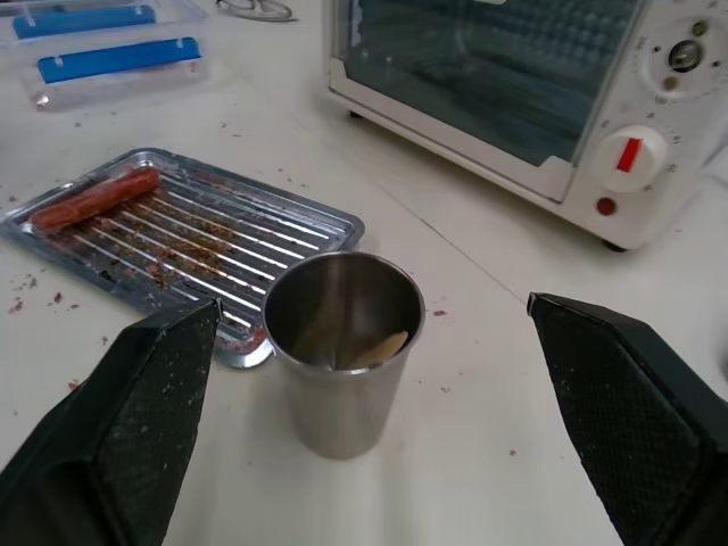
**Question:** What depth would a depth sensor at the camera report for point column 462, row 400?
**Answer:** 23.6 centimetres

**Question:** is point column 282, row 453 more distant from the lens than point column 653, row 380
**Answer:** yes

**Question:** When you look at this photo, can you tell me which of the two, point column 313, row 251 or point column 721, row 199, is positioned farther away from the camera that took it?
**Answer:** point column 721, row 199

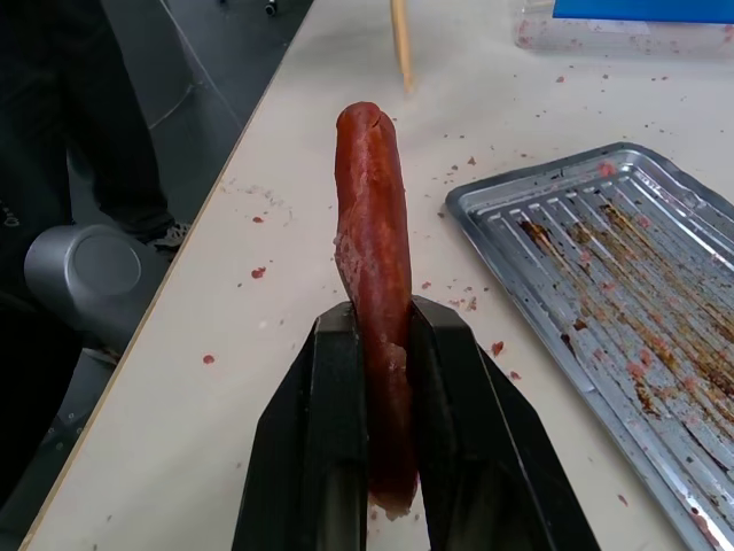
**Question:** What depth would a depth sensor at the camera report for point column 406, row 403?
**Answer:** 7.5 centimetres

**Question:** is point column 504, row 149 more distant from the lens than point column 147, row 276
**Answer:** no

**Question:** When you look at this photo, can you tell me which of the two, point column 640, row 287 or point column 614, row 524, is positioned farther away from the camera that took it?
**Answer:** point column 640, row 287

